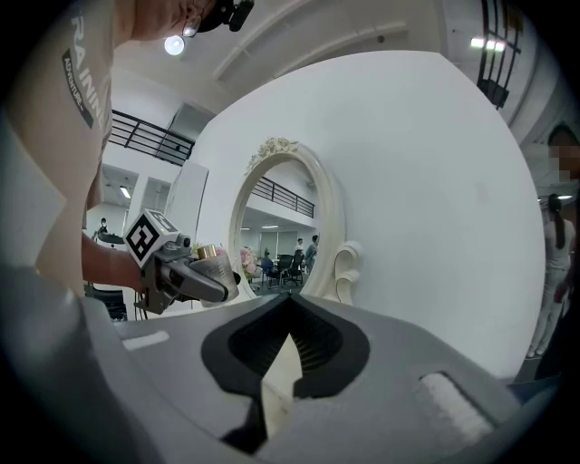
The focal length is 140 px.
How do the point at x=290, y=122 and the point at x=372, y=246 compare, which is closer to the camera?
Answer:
The point at x=372, y=246
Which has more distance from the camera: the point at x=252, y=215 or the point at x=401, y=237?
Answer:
The point at x=252, y=215
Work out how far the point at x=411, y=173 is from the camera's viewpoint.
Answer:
26 cm
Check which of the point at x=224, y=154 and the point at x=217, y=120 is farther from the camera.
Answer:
The point at x=217, y=120
